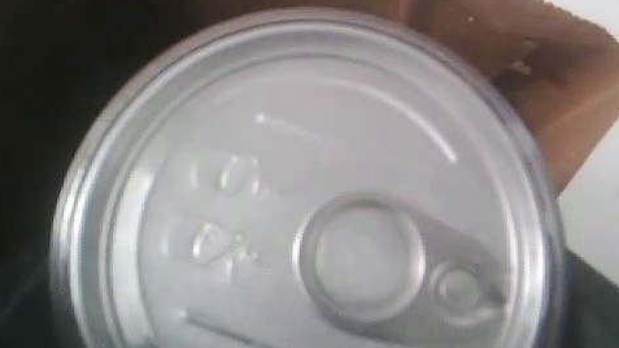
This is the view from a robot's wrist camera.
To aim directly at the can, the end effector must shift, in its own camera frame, up.
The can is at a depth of 106 millimeters.
